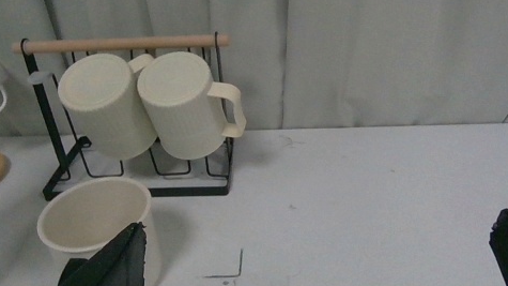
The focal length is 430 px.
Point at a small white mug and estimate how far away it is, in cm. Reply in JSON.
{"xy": [96, 89], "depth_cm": 41.7}
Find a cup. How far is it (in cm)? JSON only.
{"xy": [179, 92], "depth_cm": 41.3}
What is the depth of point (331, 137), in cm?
61.0
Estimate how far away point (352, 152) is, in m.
0.58
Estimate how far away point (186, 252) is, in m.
0.43
